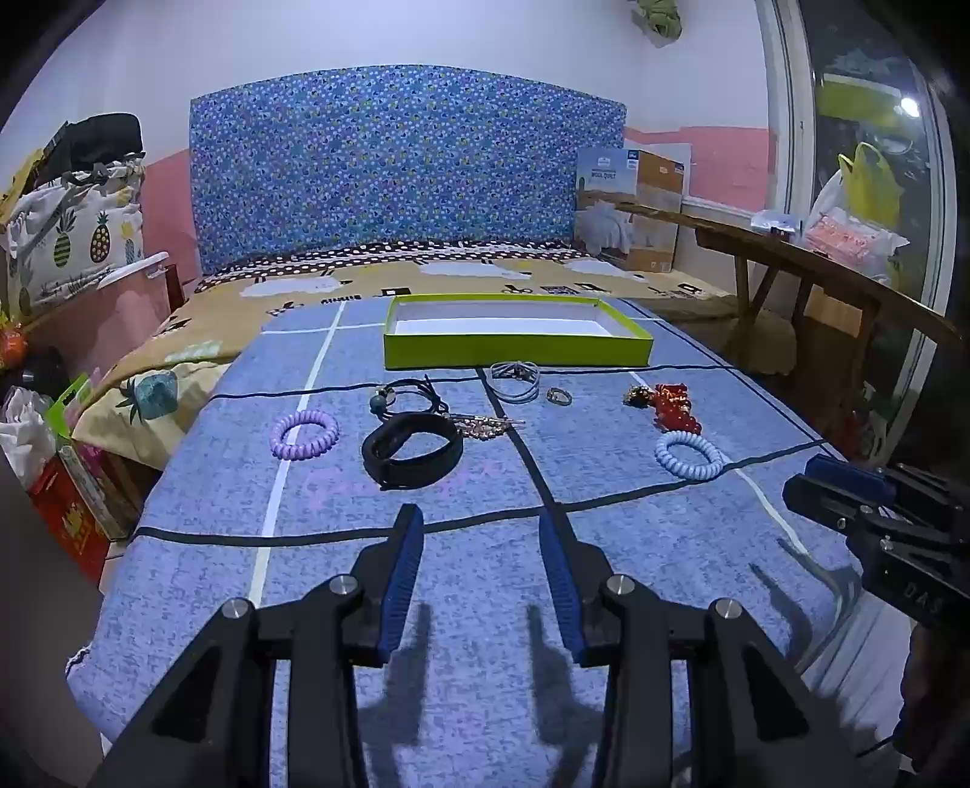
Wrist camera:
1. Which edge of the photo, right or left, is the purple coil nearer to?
Left
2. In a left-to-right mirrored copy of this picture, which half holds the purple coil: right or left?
Right
